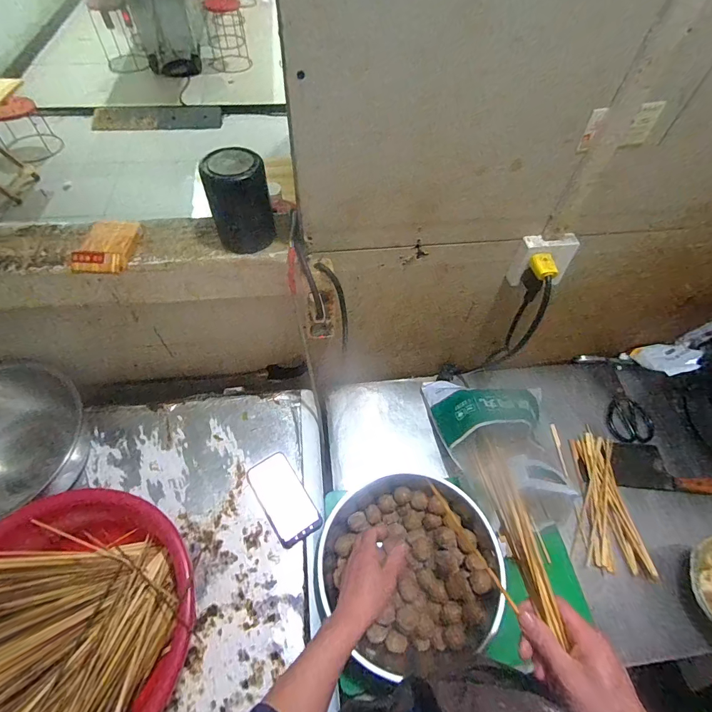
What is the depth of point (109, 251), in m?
0.57
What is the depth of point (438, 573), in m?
0.62
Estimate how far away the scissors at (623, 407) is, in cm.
95.8
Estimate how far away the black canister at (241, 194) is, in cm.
55.8
